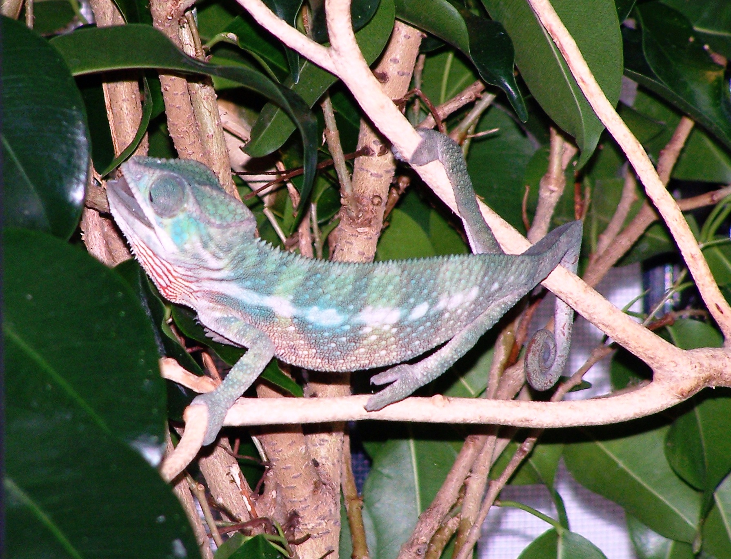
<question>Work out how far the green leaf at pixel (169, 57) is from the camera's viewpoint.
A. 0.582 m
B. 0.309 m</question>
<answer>B</answer>
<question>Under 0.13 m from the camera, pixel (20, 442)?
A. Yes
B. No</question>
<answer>B</answer>
